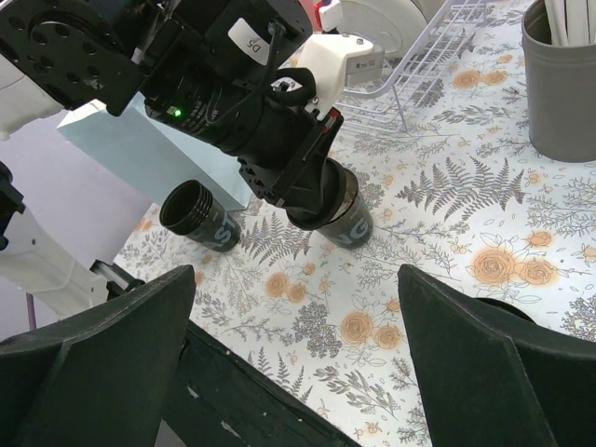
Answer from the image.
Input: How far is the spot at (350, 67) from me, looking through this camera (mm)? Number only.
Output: 276
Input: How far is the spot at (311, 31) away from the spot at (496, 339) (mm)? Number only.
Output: 203
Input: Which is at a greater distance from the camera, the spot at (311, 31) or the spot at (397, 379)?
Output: spot at (397, 379)
